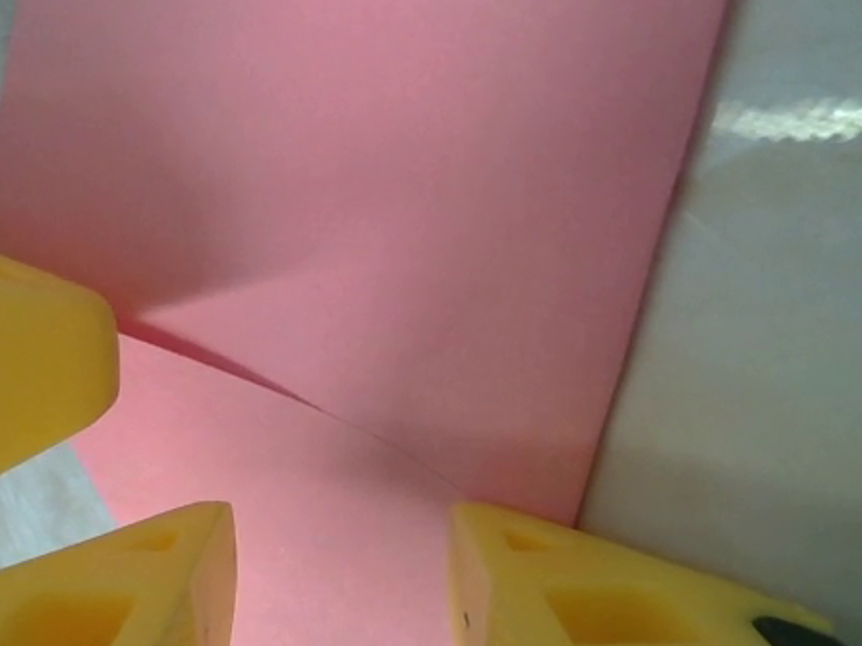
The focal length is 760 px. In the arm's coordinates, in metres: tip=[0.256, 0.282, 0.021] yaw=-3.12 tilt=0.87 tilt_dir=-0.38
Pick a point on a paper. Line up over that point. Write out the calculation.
Paper: pixel (341, 521)
Going straight down, the gripper lands at: (398, 510)
Error right in the picture: about -0.009 m
Error up in the picture: about -0.005 m
Picture right, in the arm's axes = (cos(yaw), sin(yaw)) = (cos(-3.12), sin(-3.12)) = (-1.000, -0.022)
Picture up, in the arm's axes = (-sin(yaw), cos(yaw)) = (0.022, -1.000)
Move = error right * picture right + error up * picture up = -0.009 * (-1.000, -0.022) + (-0.005) * (0.022, -1.000) = (0.009, 0.005) m
Goal = tip + move = (0.256, 0.282) + (0.009, 0.005) = (0.265, 0.287) m
Length of the move = sqrt(0.009^2 + 0.005^2) = 0.010 m
Lined up to begin with (within 0.02 m)? 0.010 < 0.02, so yes
